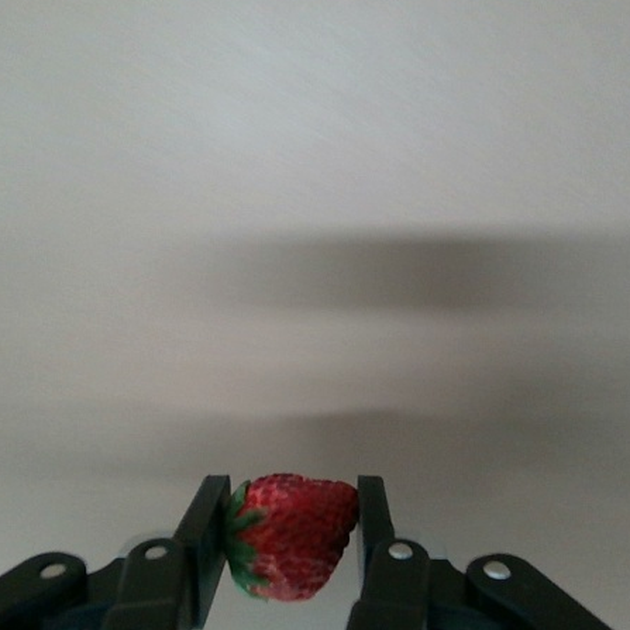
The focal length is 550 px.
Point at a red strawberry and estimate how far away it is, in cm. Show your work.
Location: (288, 523)
Endpoints: (226, 530), (346, 543)
Span in the image = √((346 − 226)² + (543 − 530)²) = 121 px
Physical span ≈ 3.1 cm
Distance from the camera = focal length × physical span ÷ span in the image = 550 × 3.1 ÷ 121 = 14.1 cm
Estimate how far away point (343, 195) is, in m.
0.206
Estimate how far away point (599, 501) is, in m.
0.224
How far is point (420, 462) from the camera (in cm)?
22.7
